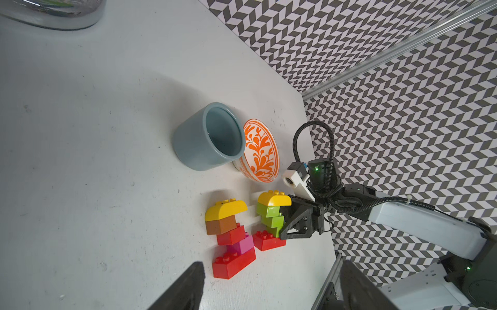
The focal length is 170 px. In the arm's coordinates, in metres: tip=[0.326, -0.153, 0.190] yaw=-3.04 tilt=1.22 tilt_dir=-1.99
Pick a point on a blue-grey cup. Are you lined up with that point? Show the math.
Blue-grey cup: pixel (218, 137)
Where the gripper would land if it went straight down: (132, 264)
Gap right in the image ≈ 0.056 m
Gap up in the image ≈ 0.171 m
Image right, in the arm's axes = (cos(yaw), sin(yaw)) = (cos(-3.04), sin(-3.04)) = (-0.995, -0.101)
Image up, in the arm's axes = (-sin(yaw), cos(yaw)) = (0.101, -0.995)
Move = gap right × image right + gap up × image up = 0.056 × (-0.995, -0.101) + 0.171 × (0.101, -0.995) = (-0.038, -0.176) m
Goal = tip + move = (0.326, -0.153) + (-0.038, -0.176) = (0.288, -0.329) m
Distance to move = √((-0.038)² + (-0.176)²) = 0.180 m
Lined up (within 0.02 m)? 0.180 ≥ 0.02, so no
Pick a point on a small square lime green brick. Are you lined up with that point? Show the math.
Small square lime green brick: pixel (266, 211)
Where the gripper would land if it went straight down: (132, 264)
Gap right in the image ≈ 0.177 m
Gap up in the image ≈ 0.081 m
Image right, in the arm's axes = (cos(yaw), sin(yaw)) = (cos(-3.04), sin(-3.04)) = (-0.995, -0.101)
Image up, in the arm's axes = (-sin(yaw), cos(yaw)) = (0.101, -0.995)
Move = gap right × image right + gap up × image up = 0.177 × (-0.995, -0.101) + 0.081 × (0.101, -0.995) = (-0.168, -0.098) m
Goal = tip + move = (0.326, -0.153) + (-0.168, -0.098) = (0.158, -0.251) m
Distance to move = √((-0.168)² + (-0.098)²) = 0.194 m
Lined up (within 0.02 m)? 0.194 ≥ 0.02, so no
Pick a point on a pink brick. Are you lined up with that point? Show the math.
Pink brick: pixel (242, 246)
Where the gripper would land if it went straight down: (132, 264)
Gap right in the image ≈ 0.139 m
Gap up in the image ≈ 0.025 m
Image right, in the arm's axes = (cos(yaw), sin(yaw)) = (cos(-3.04), sin(-3.04)) = (-0.995, -0.101)
Image up, in the arm's axes = (-sin(yaw), cos(yaw)) = (0.101, -0.995)
Move = gap right × image right + gap up × image up = 0.139 × (-0.995, -0.101) + 0.025 × (0.101, -0.995) = (-0.136, -0.039) m
Goal = tip + move = (0.326, -0.153) + (-0.136, -0.039) = (0.190, -0.192) m
Distance to move = √((-0.136)² + (-0.039)²) = 0.141 m
Lined up (within 0.02 m)? 0.141 ≥ 0.02, so no
